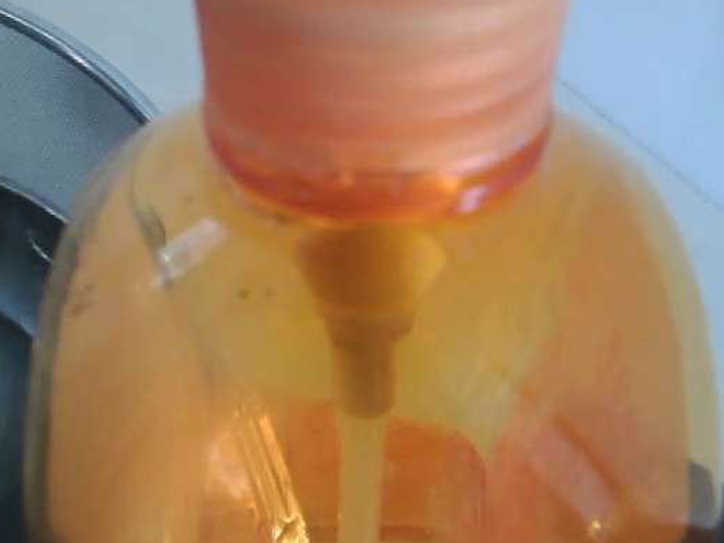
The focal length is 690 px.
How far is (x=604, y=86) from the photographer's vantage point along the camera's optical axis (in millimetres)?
427

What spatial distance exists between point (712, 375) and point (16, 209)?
340 millimetres

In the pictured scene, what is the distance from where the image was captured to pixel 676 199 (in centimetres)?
43.1

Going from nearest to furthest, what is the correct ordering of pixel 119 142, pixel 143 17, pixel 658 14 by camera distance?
pixel 119 142, pixel 143 17, pixel 658 14

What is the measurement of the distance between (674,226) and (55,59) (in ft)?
1.139

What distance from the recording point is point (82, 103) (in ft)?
0.740

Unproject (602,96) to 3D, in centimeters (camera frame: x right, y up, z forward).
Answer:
(15.1, 11.0, 43.2)

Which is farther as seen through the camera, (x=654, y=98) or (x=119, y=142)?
(x=654, y=98)

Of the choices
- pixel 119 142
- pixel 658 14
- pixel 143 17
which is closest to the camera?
pixel 119 142

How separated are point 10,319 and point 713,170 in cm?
39.6

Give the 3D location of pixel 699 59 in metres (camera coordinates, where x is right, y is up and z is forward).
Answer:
(0.190, 0.119, 0.388)

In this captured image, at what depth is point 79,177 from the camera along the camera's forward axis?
22.3 cm

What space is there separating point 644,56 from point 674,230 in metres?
0.104

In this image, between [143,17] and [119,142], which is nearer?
[119,142]

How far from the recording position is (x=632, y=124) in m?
0.435

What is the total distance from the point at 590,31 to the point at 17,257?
339 mm

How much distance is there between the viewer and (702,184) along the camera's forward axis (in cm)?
44.0

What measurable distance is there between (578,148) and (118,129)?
286 millimetres

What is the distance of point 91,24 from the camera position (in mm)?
316

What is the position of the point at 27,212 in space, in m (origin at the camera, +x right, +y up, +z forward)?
(-0.100, 0.018, 0.208)

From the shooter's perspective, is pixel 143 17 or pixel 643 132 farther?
pixel 643 132

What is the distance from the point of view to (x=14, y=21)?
0.221 metres

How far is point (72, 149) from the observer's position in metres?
0.225
